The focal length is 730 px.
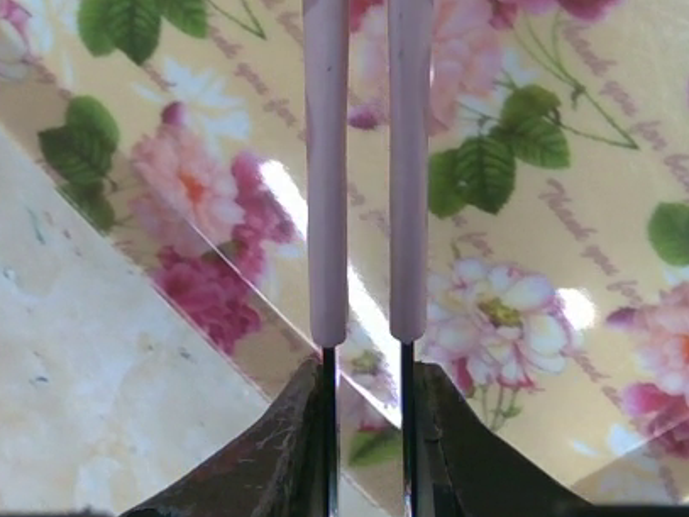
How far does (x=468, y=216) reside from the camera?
0.539ft

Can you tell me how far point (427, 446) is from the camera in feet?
0.326

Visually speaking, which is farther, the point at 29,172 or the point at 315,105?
the point at 29,172

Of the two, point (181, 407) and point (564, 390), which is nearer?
point (564, 390)

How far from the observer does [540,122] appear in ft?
0.498

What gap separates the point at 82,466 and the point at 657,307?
0.183 meters

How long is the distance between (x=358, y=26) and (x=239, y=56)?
0.029 m

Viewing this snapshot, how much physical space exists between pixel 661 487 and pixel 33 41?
0.604 feet

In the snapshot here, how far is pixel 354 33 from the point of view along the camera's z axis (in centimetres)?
15.6

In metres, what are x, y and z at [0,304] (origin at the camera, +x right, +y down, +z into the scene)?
(-0.101, 0.014, 0.223)

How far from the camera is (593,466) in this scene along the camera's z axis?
0.181m

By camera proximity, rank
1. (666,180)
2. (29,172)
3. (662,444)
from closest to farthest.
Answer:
1. (666,180)
2. (662,444)
3. (29,172)

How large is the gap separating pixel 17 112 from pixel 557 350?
0.140m

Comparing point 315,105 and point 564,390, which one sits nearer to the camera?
point 315,105

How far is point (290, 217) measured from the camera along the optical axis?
0.179m

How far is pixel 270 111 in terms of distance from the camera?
0.169 m

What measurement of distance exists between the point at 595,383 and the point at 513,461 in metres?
0.089

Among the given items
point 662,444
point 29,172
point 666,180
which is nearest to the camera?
point 666,180

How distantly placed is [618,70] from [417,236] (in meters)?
0.053

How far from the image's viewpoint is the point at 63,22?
0.584ft

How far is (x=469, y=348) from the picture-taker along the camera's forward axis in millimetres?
178

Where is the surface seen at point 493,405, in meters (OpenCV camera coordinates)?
(0.038, 0.037, 0.182)

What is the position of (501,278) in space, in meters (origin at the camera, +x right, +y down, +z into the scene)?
(0.037, 0.005, 0.168)
